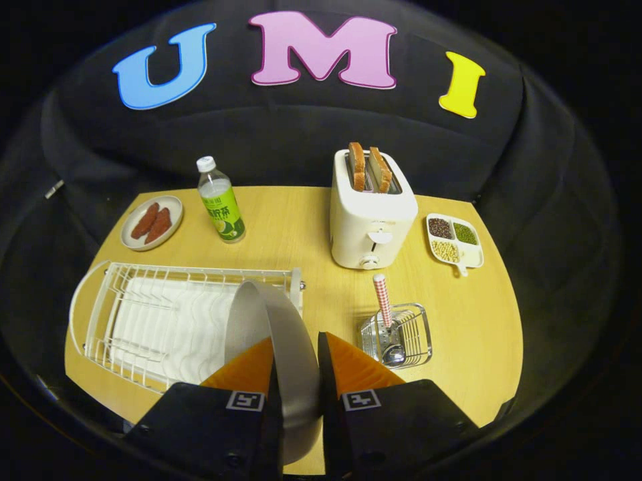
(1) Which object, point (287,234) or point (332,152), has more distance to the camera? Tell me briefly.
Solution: Of point (287,234) and point (332,152), the more remote from the camera is point (332,152).
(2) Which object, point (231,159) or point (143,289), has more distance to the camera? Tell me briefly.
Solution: Of point (231,159) and point (143,289), the more remote from the camera is point (231,159).
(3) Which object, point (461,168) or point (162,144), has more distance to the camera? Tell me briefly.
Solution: Of point (461,168) and point (162,144), the more remote from the camera is point (461,168).
